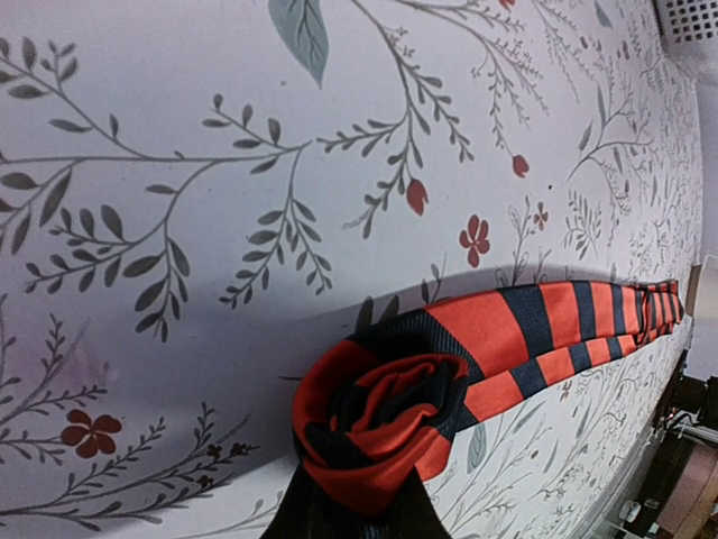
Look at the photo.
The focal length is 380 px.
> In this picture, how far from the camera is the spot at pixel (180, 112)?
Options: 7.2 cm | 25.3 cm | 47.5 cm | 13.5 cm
7.2 cm
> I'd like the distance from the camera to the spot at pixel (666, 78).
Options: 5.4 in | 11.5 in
11.5 in
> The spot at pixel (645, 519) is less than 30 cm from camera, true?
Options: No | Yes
No
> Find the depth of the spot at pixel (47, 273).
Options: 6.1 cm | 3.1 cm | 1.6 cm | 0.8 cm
6.1 cm
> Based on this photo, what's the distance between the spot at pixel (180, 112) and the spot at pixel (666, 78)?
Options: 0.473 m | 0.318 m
0.473 m
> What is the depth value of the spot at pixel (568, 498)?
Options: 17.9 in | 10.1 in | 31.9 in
10.1 in
